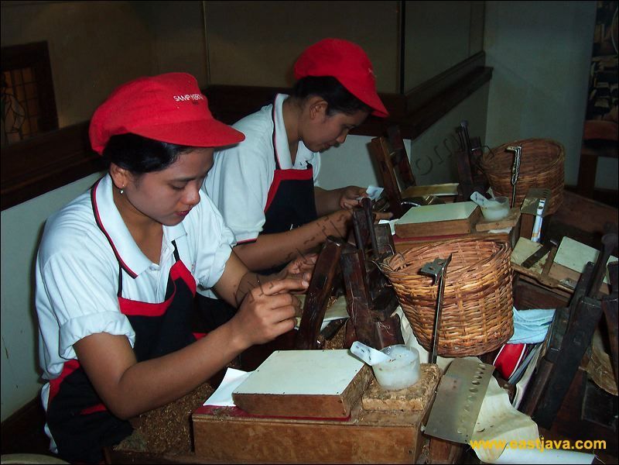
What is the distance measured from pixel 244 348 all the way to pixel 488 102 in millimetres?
4930

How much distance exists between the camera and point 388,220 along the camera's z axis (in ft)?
7.64

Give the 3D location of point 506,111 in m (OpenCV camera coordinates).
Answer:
(1.88, -1.15, 5.65)

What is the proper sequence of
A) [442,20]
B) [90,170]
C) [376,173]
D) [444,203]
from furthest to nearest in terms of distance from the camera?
[442,20] → [376,173] → [90,170] → [444,203]

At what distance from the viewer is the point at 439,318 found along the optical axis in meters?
1.43

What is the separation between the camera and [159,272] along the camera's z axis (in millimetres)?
1672

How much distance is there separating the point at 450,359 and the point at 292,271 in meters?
0.60

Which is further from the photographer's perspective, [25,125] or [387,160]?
[25,125]

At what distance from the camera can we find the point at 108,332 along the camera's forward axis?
4.55 feet

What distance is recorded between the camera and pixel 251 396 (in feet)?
4.03

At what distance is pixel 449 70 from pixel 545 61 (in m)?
1.24

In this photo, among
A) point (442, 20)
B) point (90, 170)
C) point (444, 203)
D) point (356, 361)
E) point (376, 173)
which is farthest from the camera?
point (442, 20)

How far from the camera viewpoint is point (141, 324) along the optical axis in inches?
63.3

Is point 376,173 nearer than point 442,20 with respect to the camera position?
Yes

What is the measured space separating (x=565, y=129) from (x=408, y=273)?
4561mm

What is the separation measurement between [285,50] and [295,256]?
11.2ft

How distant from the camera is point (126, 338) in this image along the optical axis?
1.42 m

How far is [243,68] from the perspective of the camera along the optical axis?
4969 millimetres

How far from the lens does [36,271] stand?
1.47 metres

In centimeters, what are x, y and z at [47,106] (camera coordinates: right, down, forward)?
(-162, -78, 368)

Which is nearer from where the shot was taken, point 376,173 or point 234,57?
point 376,173

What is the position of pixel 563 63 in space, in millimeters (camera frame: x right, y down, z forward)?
(2249, -1496, 5246)

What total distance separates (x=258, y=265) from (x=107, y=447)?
94cm
